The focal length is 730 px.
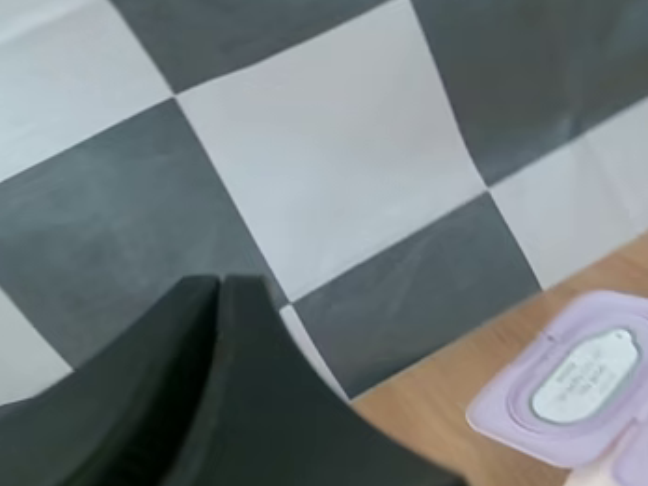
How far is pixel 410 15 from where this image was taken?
1.405 ft

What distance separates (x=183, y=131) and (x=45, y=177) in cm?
8.7

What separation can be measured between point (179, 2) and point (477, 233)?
24.8cm

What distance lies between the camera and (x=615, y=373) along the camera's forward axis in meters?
0.33

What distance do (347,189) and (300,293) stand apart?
75 millimetres

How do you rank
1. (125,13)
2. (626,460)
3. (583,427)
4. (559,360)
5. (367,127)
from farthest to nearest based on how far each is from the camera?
(367,127) → (125,13) → (559,360) → (583,427) → (626,460)

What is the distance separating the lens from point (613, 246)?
0.51m

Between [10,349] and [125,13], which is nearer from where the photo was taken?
[125,13]

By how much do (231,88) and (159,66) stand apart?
45 mm

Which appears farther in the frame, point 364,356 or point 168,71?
point 364,356

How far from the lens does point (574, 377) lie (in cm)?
33.7

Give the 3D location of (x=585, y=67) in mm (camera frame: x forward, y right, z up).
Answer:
(474, 174, 117)

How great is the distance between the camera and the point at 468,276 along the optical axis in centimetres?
50.2

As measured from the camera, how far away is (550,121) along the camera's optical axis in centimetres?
49.0

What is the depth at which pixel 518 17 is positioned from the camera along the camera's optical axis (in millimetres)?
443

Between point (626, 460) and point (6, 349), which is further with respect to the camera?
point (6, 349)

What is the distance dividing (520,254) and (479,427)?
20.5 centimetres

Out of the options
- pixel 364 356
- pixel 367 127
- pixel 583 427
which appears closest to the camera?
pixel 583 427

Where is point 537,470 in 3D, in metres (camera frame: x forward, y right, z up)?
(0.390, 0.111, -0.118)

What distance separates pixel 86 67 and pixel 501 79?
259 mm

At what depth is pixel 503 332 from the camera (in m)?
0.49

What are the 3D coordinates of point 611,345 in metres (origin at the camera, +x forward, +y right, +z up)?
(0.346, 0.135, -0.048)

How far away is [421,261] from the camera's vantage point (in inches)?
19.50
